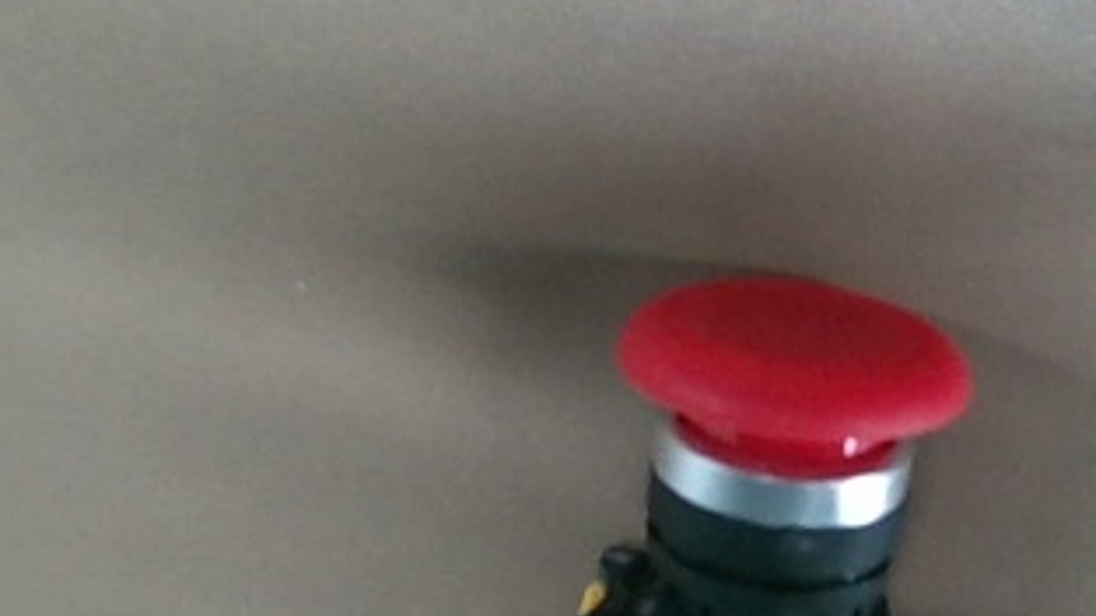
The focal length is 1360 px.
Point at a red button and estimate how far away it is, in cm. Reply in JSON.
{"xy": [793, 365], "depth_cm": 14.3}
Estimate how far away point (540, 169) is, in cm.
16.6
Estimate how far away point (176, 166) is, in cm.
17.0
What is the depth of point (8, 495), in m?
0.183
